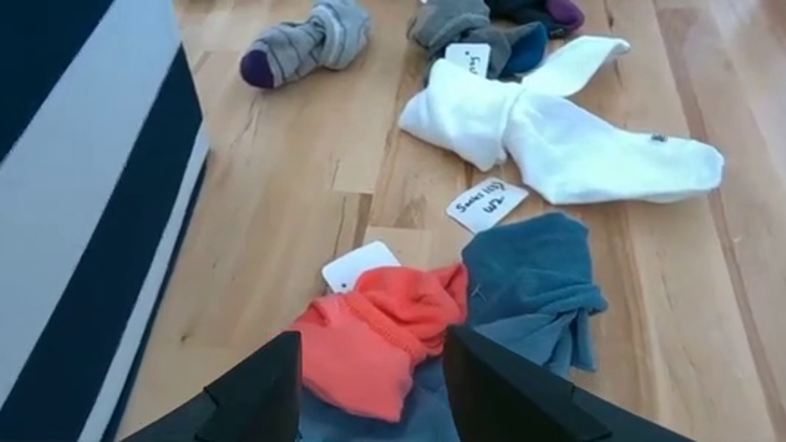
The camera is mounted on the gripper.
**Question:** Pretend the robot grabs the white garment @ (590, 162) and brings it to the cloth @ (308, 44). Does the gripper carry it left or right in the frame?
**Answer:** left

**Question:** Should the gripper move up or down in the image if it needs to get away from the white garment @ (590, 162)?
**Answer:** down

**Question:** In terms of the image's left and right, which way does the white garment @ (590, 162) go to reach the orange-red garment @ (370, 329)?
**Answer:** left

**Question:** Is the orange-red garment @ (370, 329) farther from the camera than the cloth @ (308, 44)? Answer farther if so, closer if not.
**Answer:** closer

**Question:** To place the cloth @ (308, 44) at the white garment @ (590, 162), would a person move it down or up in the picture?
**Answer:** down

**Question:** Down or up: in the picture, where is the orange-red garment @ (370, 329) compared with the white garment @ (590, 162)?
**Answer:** down

